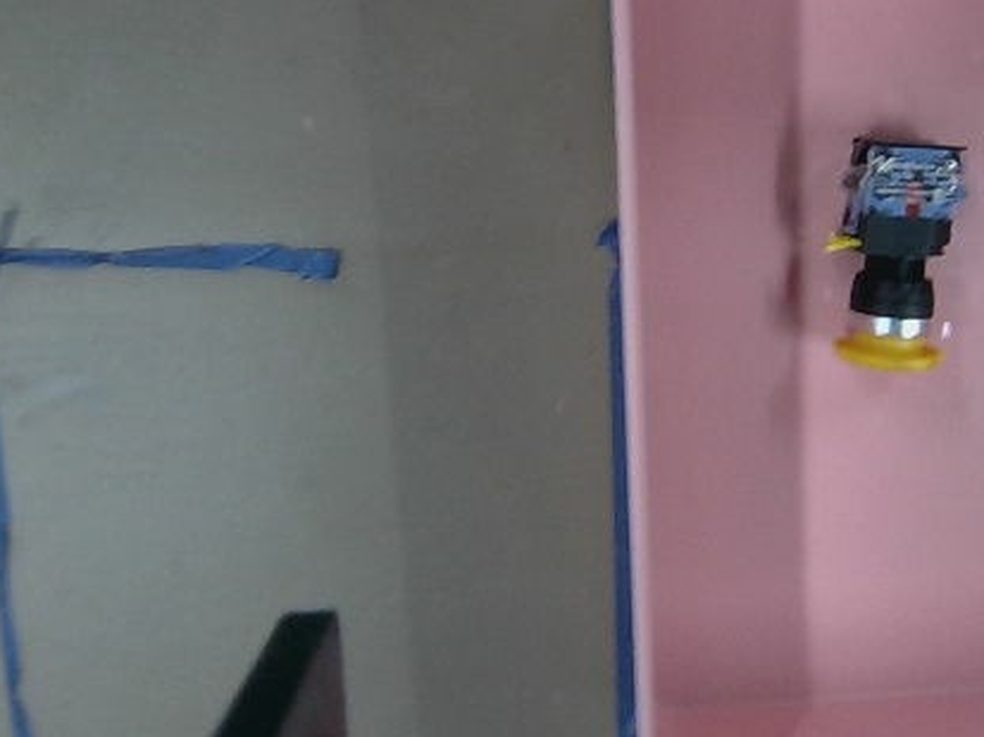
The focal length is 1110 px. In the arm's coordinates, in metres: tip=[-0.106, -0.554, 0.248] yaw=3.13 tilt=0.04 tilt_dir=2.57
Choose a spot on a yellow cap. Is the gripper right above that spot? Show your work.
Yellow cap: pixel (904, 356)
Spot straight below the gripper: (601, 304)
Error right in the image ≈ 0.100 m
Error up in the image ≈ -0.013 m
Image right, in the arm's axes = (cos(yaw), sin(yaw)) = (cos(3.13), sin(3.13)) = (-1.000, 0.012)
Image up, in the arm's axes = (-sin(yaw), cos(yaw)) = (-0.012, -1.000)
Move = error right × image right + error up × image up = 0.100 × (-1.000, 0.012) + (-0.013) × (-0.012, -1.000) = (-0.100, 0.014) m
Target = tip + move = (-0.106, -0.554) + (-0.100, 0.014) = (-0.206, -0.540) m
Length of the move = √((-0.100)² + 0.014²) = 0.101 m
Lined up (within 0.02 m)? 0.101 ≥ 0.02, so no
